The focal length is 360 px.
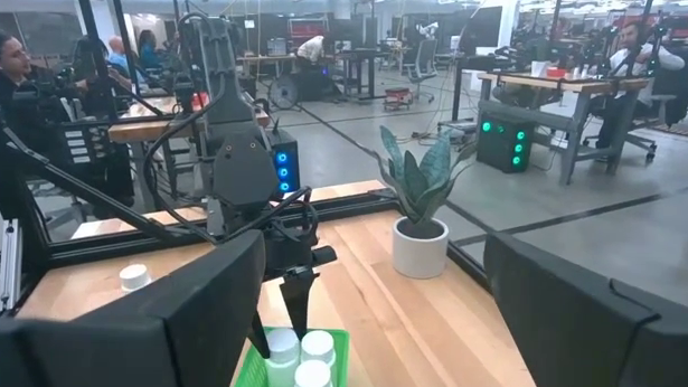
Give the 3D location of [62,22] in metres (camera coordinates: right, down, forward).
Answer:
(-2.557, -1.547, 3.223)

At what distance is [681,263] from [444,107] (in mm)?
3286

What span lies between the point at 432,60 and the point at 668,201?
3.087m

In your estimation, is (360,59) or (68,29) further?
(360,59)

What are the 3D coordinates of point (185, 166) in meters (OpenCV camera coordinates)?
(-1.383, -0.239, 3.137)

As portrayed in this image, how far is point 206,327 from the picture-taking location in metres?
0.072

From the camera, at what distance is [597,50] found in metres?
3.198

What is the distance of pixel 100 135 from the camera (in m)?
1.768

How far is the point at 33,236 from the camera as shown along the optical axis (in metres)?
0.633

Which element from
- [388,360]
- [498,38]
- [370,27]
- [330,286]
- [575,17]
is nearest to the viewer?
[388,360]

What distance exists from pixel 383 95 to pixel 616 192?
3.207 m

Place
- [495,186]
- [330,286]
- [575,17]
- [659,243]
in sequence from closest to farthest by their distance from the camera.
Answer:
[330,286], [659,243], [495,186], [575,17]

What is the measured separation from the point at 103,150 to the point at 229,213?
5.808ft

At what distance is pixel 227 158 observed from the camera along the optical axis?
1.152ft

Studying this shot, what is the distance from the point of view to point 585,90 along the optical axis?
2.900m

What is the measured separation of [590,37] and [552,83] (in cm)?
70.4

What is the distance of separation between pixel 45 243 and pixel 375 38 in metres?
5.008

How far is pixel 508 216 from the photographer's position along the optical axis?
2.672m

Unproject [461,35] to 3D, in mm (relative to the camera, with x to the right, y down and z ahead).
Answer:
(1386, -1869, 4273)

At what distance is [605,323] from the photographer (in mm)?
63

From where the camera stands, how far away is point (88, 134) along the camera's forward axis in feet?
5.693

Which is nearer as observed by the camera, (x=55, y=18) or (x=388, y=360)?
(x=388, y=360)

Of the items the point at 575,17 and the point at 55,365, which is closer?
the point at 55,365
